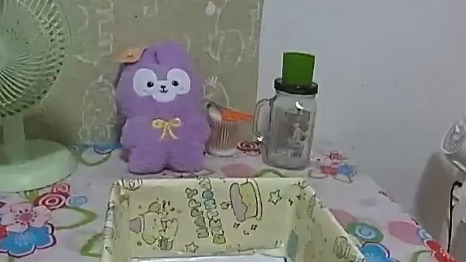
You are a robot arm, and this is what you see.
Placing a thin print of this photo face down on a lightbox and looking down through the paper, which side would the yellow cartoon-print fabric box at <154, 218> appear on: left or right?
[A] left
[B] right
[B] right
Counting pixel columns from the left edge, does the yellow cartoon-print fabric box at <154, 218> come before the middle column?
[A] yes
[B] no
[A] yes
